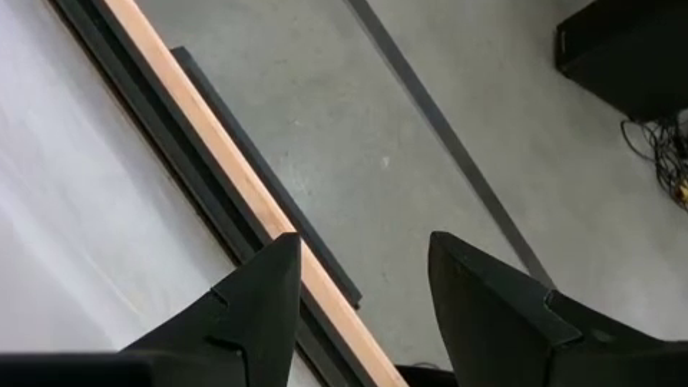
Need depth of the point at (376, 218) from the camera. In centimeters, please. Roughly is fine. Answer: approx. 136 centimeters
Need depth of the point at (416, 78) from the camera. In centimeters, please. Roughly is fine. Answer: approx. 162 centimeters
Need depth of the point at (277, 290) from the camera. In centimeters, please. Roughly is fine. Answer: approx. 8 centimeters
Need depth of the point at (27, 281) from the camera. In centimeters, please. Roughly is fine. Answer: approx. 21 centimeters
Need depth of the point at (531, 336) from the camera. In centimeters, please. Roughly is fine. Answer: approx. 7 centimeters
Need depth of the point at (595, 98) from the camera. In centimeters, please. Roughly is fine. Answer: approx. 213 centimeters
